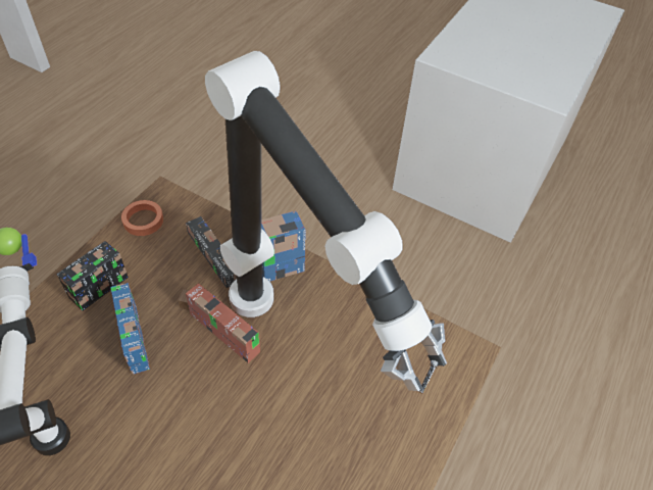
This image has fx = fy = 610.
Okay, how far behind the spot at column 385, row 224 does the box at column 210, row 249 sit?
1.9 feet.
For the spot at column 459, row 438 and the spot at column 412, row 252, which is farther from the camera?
The spot at column 412, row 252.
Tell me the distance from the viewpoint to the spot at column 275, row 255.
4.6 feet.
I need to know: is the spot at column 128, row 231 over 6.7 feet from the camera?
No.
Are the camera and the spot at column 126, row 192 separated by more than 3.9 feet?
Yes.
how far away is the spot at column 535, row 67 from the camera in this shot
7.2 feet.
